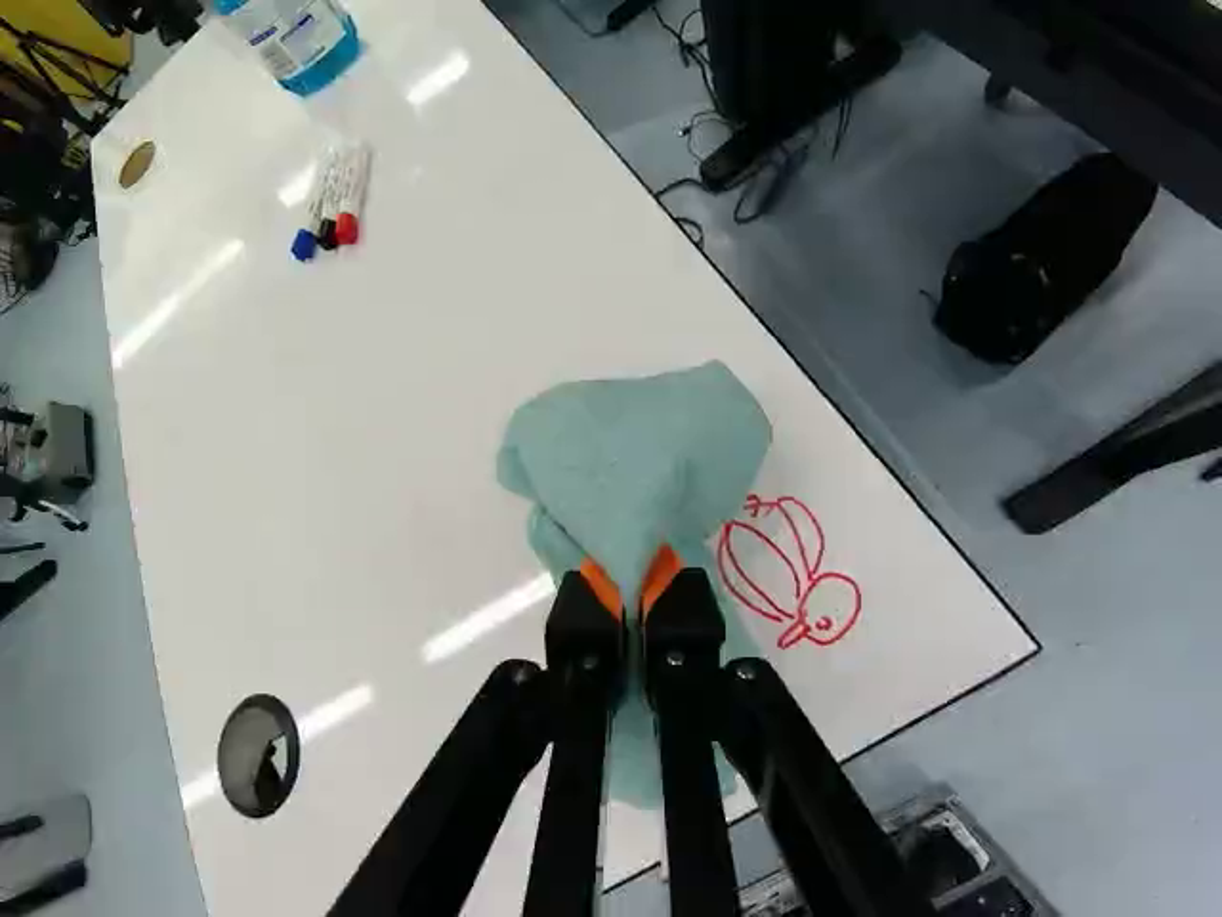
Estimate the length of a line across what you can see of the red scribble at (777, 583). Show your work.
Physical size: about 6.2 cm
Endpoints: (750, 609), (825, 538)
Apparent size = sqrt((825 - 750)^2 + (609 - 538)^2) = 103 px
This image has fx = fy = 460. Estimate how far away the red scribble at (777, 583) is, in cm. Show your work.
Distance from the camera = focal length * physical size / apparent size = 460 * 6.2 / 103 = 27.7 cm
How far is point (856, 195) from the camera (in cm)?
114.3
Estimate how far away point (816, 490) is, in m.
0.282
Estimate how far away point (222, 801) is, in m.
0.356
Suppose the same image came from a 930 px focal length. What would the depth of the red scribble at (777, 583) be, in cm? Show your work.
Distance from the camera = focal length * physical size / apparent size = 930 * 6.2 / 103 = 56.0 cm
